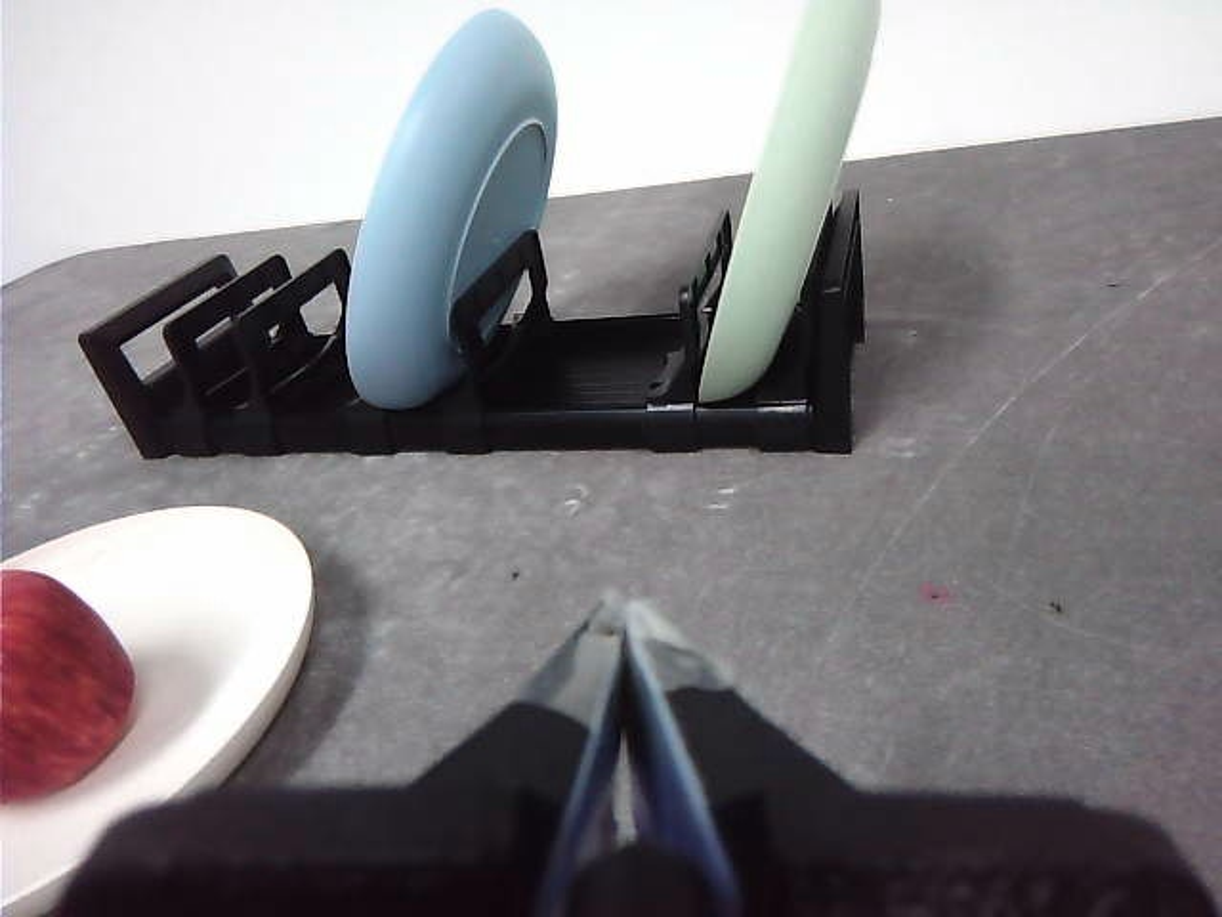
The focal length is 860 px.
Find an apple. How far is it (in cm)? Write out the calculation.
Pixel: (65, 669)
Edges: (67, 589), (67, 784)
Apparent span = 784 - 589 = 195 px
Actual span: about 6.4 cm
Distance from the camera = focal length * actual span / apparent span = 860 * 6.4 / 195 = 28.2 cm
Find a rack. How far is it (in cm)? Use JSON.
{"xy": [252, 383], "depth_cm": 46.0}
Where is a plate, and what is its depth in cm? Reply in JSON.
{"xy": [201, 587], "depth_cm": 36.8}
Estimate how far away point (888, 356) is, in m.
0.44
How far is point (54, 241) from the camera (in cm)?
96.9
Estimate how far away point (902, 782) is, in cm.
24.0
